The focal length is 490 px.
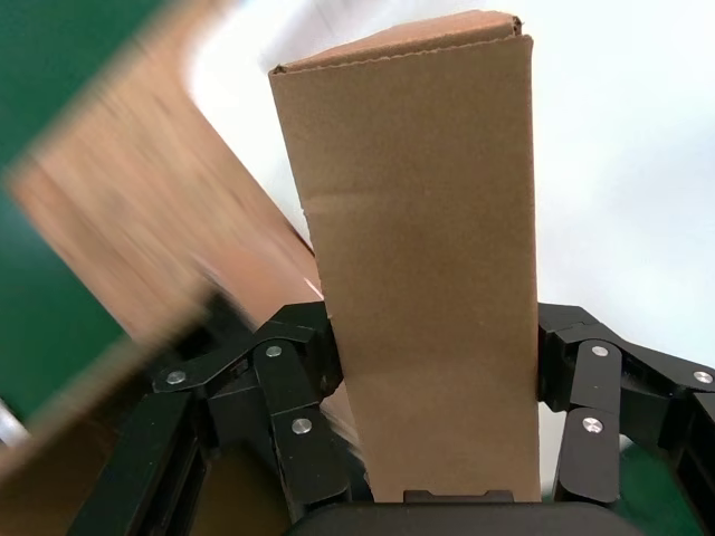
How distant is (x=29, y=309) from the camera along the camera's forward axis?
0.552 meters

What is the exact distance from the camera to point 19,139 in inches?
19.76

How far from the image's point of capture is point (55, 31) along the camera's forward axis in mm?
472

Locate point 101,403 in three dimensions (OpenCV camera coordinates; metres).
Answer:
(-0.254, 0.135, 0.498)

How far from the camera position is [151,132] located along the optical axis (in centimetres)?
49.0

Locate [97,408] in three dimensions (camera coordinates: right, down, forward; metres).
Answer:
(-0.255, 0.139, 0.495)

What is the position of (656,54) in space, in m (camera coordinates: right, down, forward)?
(0.275, -0.198, 0.428)

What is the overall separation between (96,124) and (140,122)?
0.043m

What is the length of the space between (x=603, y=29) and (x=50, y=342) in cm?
65.2

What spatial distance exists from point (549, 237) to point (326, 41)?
28.5 cm

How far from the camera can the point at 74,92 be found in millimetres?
485

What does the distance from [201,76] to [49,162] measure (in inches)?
7.09

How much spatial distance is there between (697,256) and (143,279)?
1.874 ft

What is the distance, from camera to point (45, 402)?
0.580 m

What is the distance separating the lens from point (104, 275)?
52.7 centimetres

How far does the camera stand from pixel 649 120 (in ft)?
1.455

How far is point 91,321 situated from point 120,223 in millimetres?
118

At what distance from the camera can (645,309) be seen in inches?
19.21
